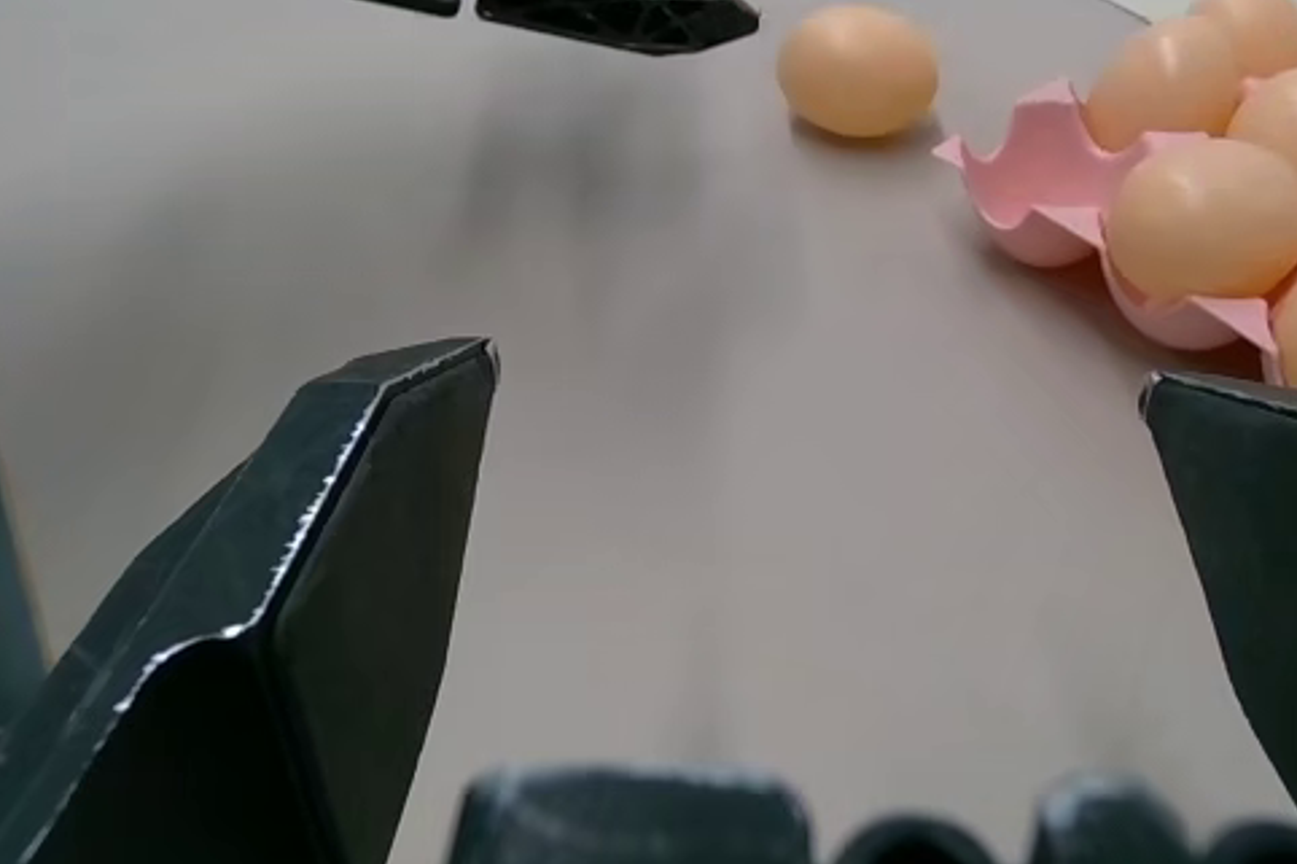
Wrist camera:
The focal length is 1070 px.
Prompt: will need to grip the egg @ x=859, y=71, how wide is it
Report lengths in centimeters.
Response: 4.9 cm

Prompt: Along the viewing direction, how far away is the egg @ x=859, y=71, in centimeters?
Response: 31.6 cm

